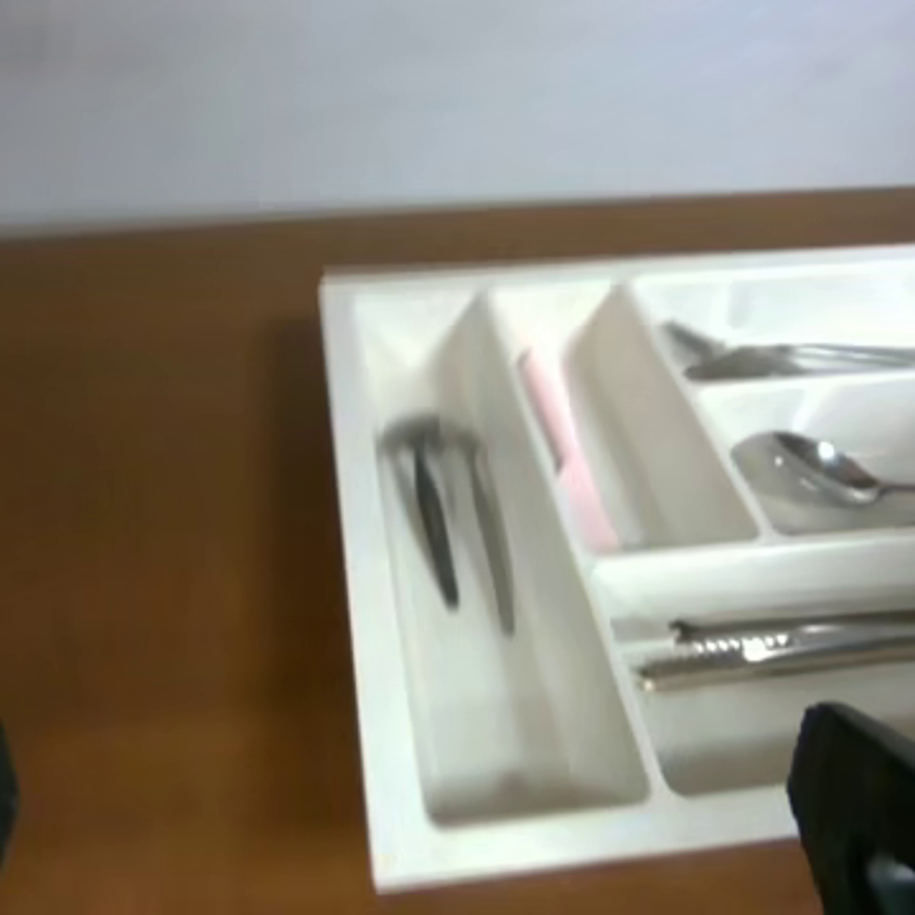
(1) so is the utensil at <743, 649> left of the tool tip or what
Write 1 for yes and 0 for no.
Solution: 0
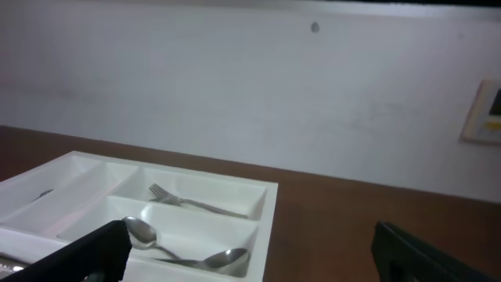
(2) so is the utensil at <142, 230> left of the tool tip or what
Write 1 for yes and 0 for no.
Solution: 1
